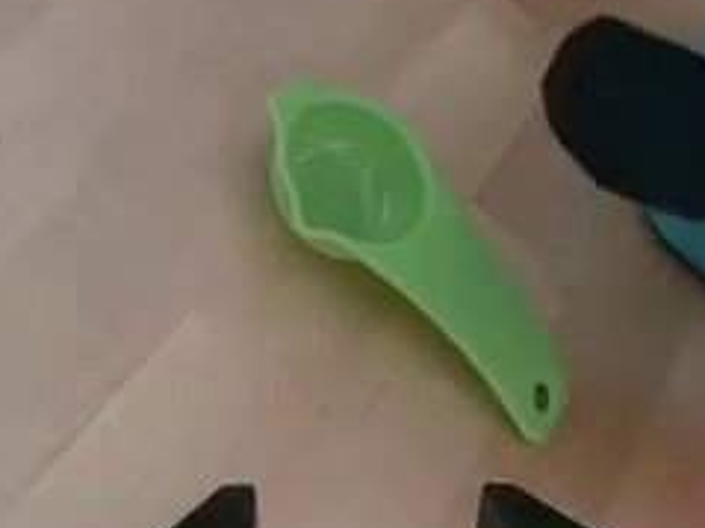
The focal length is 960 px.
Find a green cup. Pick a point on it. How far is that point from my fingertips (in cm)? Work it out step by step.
Where the fingertips would meet: at (362, 522), depth ≈ 11.0 cm
Green cup: at (352, 175), depth ≈ 30.5 cm
Ahead = object depth - fingertip depth = 30.5 - 11.0 = 19.5 cm
Right of the fingertips ≈ 1.5 cm
Down from the fingertips ≈ -7.6 cm
Straight-line distance = sqrt(ahead^2 + right^2 + down^2) = sqrt(19.5^2 + 1.5^2 + (-7.6)^2) = 21.0 cm
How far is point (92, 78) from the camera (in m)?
0.29
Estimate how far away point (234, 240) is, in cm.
28.9
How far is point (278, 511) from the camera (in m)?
0.26
